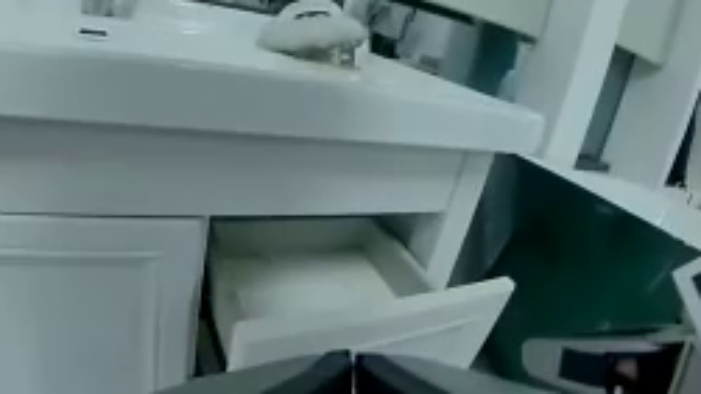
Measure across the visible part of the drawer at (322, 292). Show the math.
Physical size ≈ 31.4 cm
Endpoints: (210, 294), (512, 290)
Size in pixels = √((512 − 210)² + (294 − 290)²) = 302 px
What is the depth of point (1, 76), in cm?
23.3
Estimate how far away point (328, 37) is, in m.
0.711
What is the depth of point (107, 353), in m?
0.384
